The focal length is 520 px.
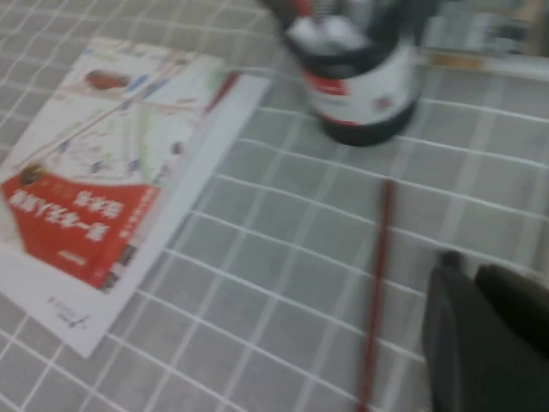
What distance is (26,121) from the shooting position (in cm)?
55.8

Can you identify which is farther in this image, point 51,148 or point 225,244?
point 51,148

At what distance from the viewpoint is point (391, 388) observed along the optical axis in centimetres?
32.1

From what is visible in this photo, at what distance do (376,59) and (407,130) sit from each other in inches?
3.60

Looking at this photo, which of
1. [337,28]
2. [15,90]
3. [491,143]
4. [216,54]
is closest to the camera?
[337,28]

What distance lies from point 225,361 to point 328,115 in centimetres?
19.6

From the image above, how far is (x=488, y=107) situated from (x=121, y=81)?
0.354m

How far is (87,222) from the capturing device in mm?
459

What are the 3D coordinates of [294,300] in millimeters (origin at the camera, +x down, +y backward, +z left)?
(63, -368, -19)

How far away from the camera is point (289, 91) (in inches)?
18.44

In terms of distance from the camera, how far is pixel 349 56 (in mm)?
334

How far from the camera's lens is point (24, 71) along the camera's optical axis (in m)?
0.606

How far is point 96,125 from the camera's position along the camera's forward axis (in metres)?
0.519

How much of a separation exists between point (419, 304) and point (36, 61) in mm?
513

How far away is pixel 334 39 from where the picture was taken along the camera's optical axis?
32.9cm

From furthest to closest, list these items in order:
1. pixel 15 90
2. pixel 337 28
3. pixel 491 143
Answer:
pixel 15 90 > pixel 491 143 > pixel 337 28

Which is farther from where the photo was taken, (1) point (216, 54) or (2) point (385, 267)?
(1) point (216, 54)

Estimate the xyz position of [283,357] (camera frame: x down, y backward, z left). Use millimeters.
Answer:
(98, -350, -11)

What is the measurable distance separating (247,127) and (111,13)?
265 mm

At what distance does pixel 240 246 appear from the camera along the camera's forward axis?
40.6 cm

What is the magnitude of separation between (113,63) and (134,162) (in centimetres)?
14.5

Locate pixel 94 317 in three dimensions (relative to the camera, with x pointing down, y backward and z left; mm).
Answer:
(83, -410, 136)

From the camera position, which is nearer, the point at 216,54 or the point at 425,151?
the point at 425,151
